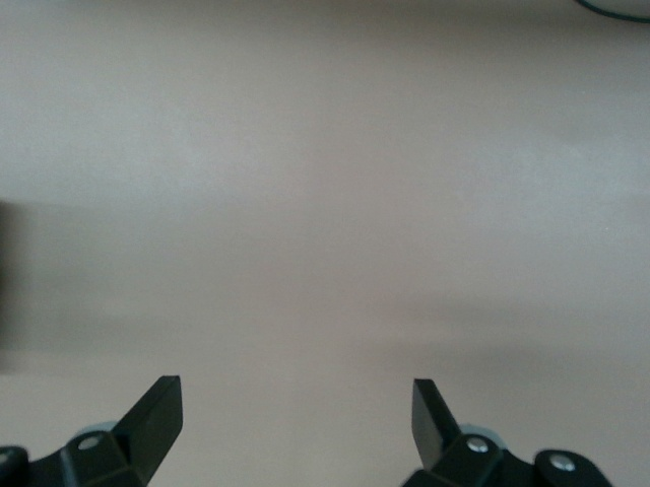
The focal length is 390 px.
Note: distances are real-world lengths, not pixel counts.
how far apart the spot at [94, 385] and the spot at [459, 464]
Answer:
62.2 centimeters
The spot at [318, 268] — depth?
Answer:
55.6 centimeters
What depth does the camera see the spot at [94, 385] at?
Answer:
57.1 centimeters
Does the spot at [91, 445] lie farther from the camera than the spot at [233, 327]? Reply YES or NO.
Answer:
NO
Could you estimate how far the spot at [501, 126] is from the camera?
Answer:
53.9 centimeters
How far does the spot at [66, 54] lie from the point of view of this shot?
Answer:
53.6 centimeters
how far away is the spot at [66, 54] from the spot at [91, 445]
Answer:
61.4 centimeters
The spot at [459, 464] is how far from the camera?
Answer:
9.8 centimeters
